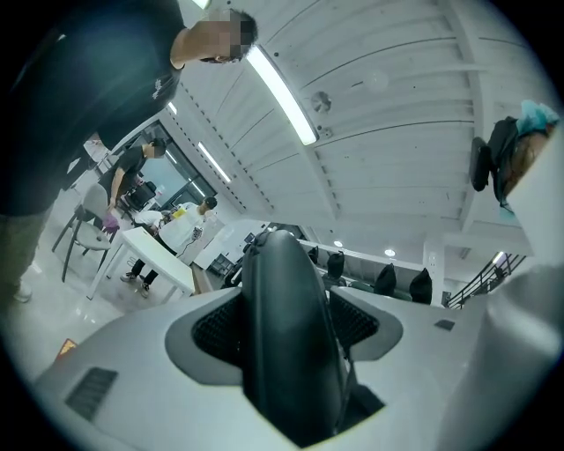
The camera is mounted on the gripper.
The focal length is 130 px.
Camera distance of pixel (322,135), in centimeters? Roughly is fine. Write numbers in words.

one hundred forty-six centimetres

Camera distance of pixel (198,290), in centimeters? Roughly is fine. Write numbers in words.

two hundred forty-six centimetres

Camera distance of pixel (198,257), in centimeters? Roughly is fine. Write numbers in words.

three hundred eighty-two centimetres

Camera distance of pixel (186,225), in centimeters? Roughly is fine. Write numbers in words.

one hundred fifty-five centimetres

